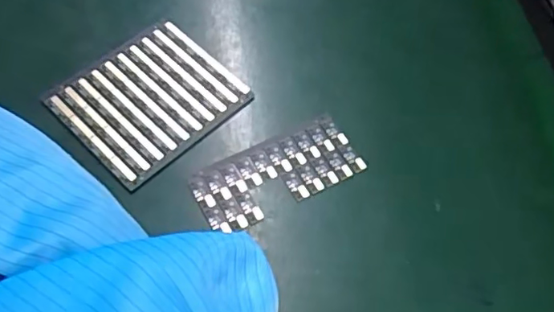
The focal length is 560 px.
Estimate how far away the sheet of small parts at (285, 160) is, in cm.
33.3
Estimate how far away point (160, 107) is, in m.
0.350
